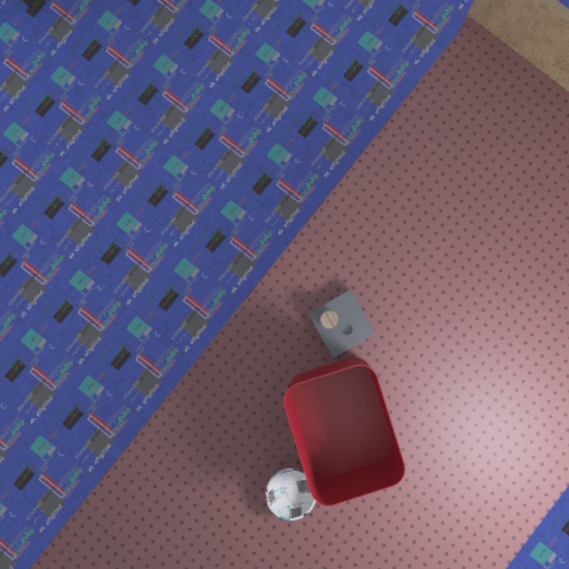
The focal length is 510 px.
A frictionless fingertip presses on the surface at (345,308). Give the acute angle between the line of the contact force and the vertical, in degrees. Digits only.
0
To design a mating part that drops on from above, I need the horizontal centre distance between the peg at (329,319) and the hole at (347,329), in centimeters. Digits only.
4.6
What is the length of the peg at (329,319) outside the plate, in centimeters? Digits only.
3.0
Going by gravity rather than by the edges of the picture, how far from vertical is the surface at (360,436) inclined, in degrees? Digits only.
90
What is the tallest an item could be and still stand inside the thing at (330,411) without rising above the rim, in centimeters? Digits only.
17.1
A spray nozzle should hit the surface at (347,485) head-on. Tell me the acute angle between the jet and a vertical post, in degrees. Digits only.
90
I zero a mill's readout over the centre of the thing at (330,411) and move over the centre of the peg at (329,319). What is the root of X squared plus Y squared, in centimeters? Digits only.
22.4
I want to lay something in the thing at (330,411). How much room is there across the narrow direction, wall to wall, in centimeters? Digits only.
18.8
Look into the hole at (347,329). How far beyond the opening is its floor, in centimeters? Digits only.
1.1
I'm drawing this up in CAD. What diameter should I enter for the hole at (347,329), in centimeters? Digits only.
2.5
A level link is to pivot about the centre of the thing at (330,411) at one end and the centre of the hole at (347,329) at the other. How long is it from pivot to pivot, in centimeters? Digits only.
20.0
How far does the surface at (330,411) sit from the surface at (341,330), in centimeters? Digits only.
18.9
